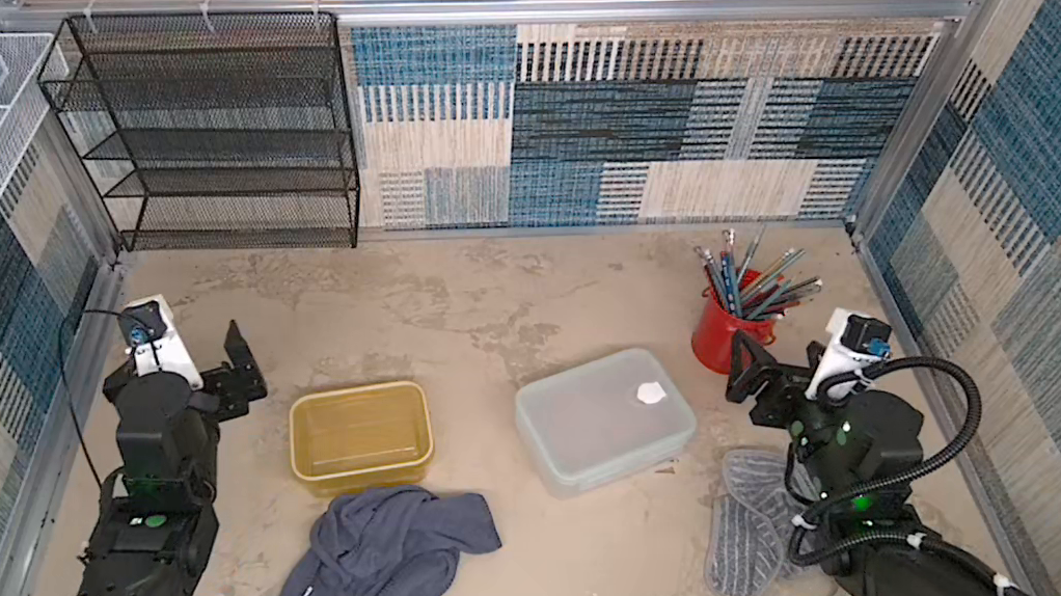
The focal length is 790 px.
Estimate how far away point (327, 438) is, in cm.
101.2
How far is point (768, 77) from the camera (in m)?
1.08
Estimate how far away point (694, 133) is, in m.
1.15
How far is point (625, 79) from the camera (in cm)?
107.7
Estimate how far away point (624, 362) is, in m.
1.00
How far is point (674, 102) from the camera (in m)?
1.11
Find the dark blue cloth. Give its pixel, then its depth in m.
(366, 554), 0.861 m
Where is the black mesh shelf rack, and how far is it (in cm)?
(184, 129), 111.3 cm
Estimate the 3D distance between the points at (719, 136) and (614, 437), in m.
0.50
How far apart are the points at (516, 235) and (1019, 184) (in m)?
0.66
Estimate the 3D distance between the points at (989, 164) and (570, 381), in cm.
58.5
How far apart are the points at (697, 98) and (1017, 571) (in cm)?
71.1
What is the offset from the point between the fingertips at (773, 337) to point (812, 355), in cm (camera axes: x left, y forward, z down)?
-4.5, 0.6, 2.0
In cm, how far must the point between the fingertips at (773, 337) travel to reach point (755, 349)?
8.4
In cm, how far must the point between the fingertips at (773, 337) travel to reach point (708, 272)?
15.3
